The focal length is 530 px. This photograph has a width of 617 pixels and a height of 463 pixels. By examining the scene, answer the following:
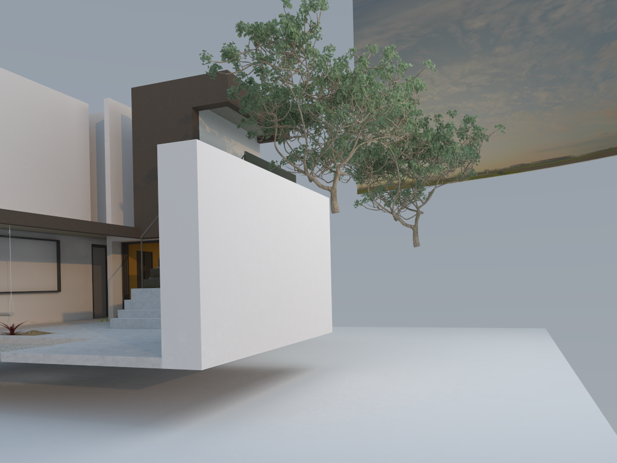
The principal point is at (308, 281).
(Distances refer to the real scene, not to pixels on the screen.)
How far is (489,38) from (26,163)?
17.3m

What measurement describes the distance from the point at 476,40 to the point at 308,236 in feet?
55.1

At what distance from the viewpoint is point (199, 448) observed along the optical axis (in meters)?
4.92

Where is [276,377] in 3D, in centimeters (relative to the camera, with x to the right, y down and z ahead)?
(-51, 154, 857)

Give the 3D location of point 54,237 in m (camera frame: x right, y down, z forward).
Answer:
(-6.30, -1.09, 13.19)

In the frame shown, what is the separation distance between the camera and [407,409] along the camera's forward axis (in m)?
6.25

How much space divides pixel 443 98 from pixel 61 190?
15423 mm

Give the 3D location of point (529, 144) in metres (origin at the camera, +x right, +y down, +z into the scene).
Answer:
(8.18, -5.06, 19.70)

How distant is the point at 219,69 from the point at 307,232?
3.41 meters

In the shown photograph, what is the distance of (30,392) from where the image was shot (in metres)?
7.83

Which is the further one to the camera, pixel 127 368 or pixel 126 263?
pixel 126 263

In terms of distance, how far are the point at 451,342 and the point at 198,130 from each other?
803 centimetres

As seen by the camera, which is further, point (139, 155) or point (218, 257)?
point (139, 155)

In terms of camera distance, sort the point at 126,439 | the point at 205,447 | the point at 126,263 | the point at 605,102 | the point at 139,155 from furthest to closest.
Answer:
1. the point at 605,102
2. the point at 126,263
3. the point at 139,155
4. the point at 126,439
5. the point at 205,447

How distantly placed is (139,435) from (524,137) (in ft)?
61.5

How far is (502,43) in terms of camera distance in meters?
20.3

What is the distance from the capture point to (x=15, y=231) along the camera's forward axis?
12171 millimetres

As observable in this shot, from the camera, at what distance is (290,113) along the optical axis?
11737 millimetres

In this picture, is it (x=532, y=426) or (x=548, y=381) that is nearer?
(x=532, y=426)

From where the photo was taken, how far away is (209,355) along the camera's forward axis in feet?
18.3

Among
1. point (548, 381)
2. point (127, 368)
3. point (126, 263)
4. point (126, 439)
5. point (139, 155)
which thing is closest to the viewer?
point (126, 439)

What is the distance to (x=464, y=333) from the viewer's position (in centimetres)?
1500

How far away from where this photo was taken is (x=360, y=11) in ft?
78.2
